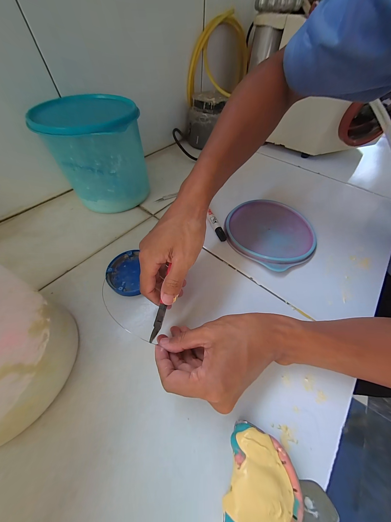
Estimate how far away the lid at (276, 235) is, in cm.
34.0
